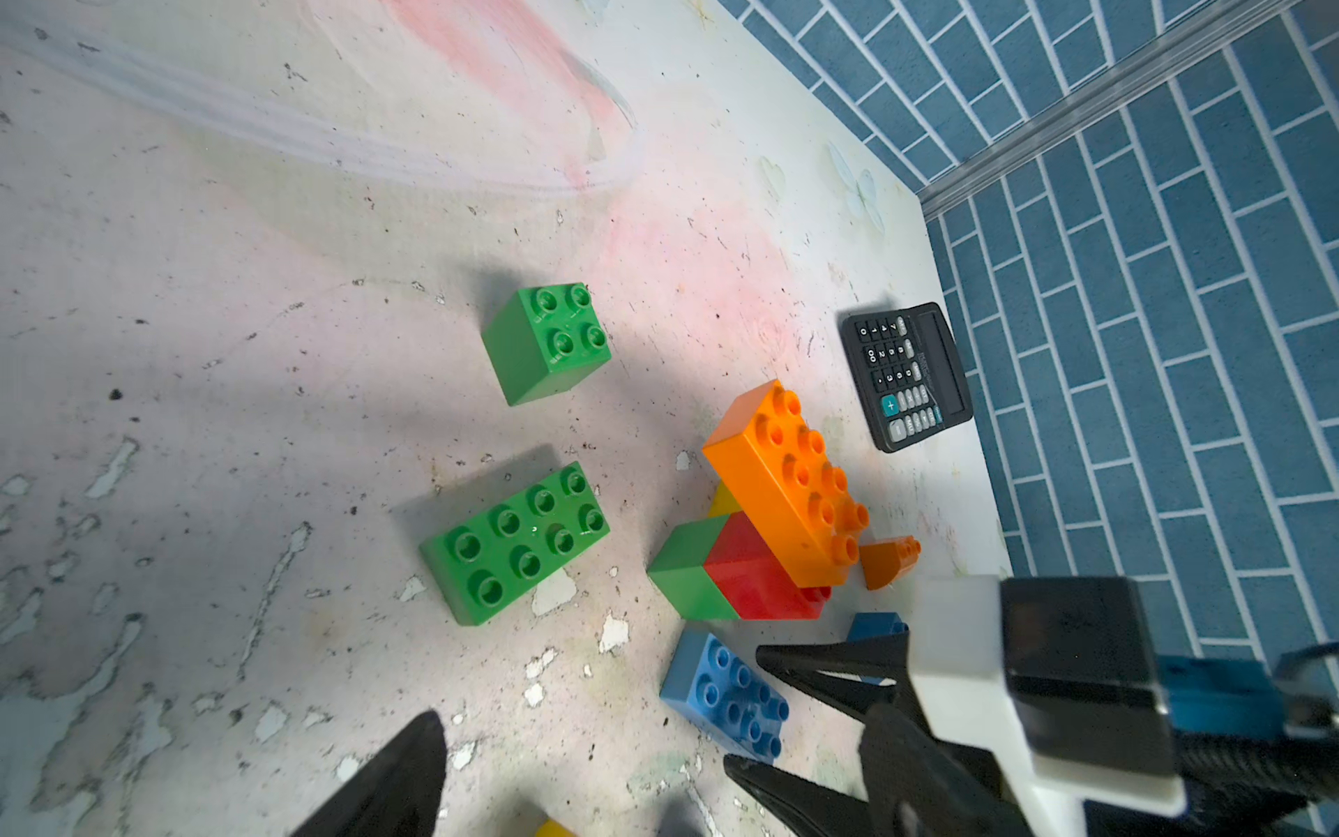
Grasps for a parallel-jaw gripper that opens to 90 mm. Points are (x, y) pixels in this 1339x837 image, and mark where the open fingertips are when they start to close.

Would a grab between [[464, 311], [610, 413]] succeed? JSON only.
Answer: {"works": false, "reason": "blocked"}

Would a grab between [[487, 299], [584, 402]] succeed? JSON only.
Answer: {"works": true}

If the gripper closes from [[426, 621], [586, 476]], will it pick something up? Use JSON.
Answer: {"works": false, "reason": "blocked"}

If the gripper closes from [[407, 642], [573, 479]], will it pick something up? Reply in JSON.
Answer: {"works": false, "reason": "blocked"}

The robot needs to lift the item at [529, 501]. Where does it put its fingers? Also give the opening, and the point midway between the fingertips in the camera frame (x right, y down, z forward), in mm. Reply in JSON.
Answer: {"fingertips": [[485, 474], [547, 603]], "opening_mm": 53, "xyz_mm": [-54, 33, 184]}

